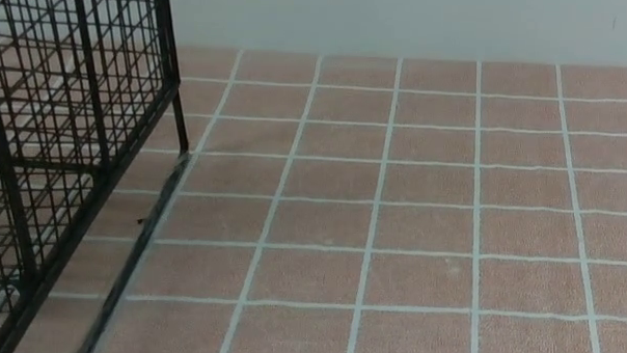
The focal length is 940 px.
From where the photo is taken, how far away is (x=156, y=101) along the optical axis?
46.5cm

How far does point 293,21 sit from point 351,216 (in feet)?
0.609

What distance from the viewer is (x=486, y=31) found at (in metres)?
0.566

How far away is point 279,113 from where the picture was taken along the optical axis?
0.528 meters

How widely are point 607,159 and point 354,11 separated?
18.5cm

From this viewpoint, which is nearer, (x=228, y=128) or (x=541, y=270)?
(x=541, y=270)

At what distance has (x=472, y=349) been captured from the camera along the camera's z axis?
0.356m

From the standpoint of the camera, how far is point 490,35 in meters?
0.567

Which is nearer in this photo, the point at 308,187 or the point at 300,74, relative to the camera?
the point at 308,187

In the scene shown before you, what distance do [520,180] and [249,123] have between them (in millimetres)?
152

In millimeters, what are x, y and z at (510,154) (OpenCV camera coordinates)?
(102, -12, 481)

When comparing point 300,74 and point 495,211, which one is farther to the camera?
point 300,74

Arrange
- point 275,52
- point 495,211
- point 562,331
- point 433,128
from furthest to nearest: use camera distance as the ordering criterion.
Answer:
point 275,52 > point 433,128 > point 495,211 > point 562,331

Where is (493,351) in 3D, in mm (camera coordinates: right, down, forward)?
(69, 68, 355)

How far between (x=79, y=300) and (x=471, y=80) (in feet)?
0.877

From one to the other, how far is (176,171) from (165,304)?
0.103 m

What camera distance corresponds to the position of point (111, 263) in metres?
0.418

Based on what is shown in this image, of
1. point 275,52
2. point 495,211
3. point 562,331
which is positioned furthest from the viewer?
point 275,52

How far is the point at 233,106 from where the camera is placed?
1.764ft

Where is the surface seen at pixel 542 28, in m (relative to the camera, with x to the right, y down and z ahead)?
(0.137, -0.089, 0.559)

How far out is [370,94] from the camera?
1.785 ft

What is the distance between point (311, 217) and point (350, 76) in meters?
0.150

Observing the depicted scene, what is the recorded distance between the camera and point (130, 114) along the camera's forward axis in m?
0.466
